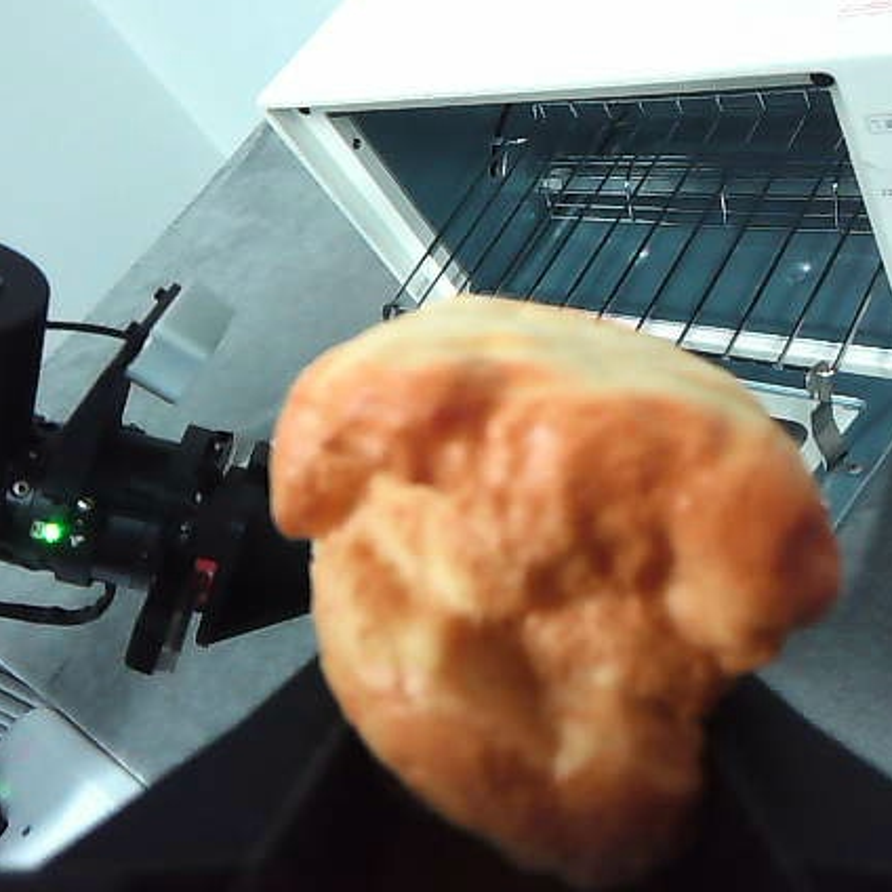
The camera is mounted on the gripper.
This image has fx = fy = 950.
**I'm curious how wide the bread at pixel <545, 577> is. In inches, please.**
1.8 in

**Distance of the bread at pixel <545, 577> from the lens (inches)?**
3.0 in.

